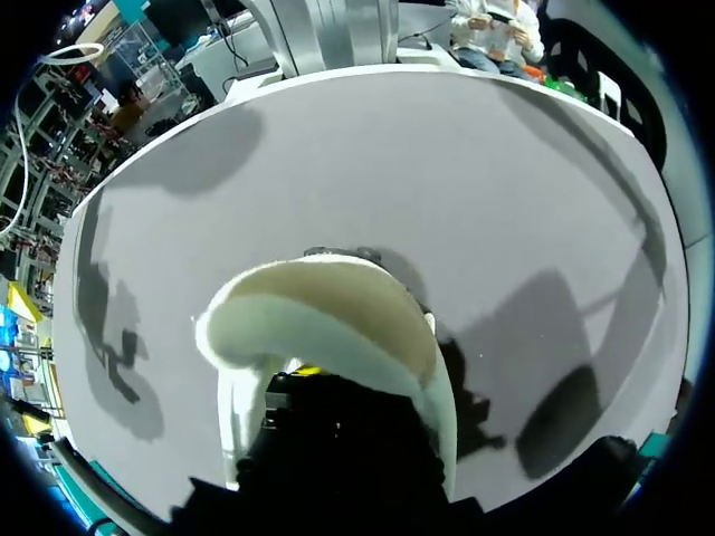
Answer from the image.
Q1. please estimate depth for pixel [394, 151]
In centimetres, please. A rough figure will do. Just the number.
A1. 18

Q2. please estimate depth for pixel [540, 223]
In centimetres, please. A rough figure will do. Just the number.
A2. 14

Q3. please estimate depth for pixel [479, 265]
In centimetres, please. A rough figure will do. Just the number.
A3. 14

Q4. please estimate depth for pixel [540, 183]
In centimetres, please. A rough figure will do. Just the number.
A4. 15

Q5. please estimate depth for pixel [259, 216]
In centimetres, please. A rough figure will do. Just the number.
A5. 18

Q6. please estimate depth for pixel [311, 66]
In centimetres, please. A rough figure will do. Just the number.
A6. 43

